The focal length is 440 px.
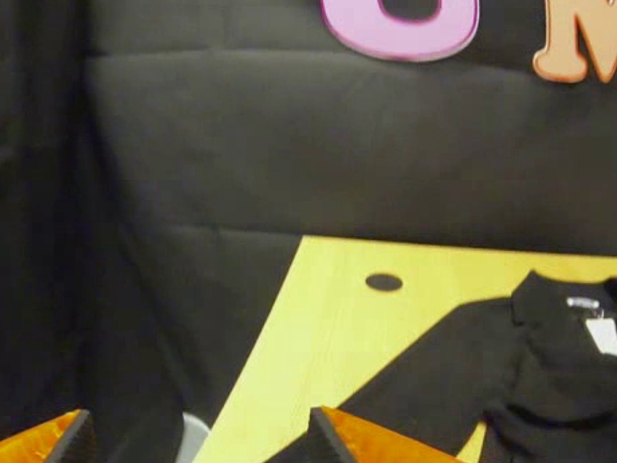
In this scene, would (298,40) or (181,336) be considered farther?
(181,336)

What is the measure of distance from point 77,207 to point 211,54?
1.275ft

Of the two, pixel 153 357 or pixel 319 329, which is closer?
pixel 319 329

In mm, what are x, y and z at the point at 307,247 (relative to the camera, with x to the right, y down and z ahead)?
(0, 29, 672)

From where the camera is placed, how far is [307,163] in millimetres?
723

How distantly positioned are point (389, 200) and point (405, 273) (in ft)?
0.61

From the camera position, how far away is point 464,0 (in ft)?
1.91

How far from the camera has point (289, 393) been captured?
1.203ft

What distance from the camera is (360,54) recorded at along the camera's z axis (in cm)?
64.0

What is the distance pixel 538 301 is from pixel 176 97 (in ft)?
2.24

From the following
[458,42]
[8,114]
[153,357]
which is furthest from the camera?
[153,357]

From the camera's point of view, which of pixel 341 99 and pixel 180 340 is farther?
pixel 180 340

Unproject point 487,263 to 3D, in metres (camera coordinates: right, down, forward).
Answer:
(0.287, 0.058, 0.631)

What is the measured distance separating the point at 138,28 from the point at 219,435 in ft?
2.42

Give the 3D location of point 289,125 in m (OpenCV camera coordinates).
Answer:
(-0.028, -0.203, 0.700)

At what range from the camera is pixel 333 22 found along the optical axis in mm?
629

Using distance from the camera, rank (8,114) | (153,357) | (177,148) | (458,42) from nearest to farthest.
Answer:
1. (8,114)
2. (458,42)
3. (177,148)
4. (153,357)

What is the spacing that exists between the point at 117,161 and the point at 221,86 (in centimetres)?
26.6

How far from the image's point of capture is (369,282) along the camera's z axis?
57.4 centimetres

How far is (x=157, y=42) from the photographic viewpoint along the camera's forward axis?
25.85 inches

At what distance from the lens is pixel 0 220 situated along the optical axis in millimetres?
438

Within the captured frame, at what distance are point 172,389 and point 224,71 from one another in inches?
33.19

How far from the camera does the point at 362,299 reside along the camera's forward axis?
531 millimetres
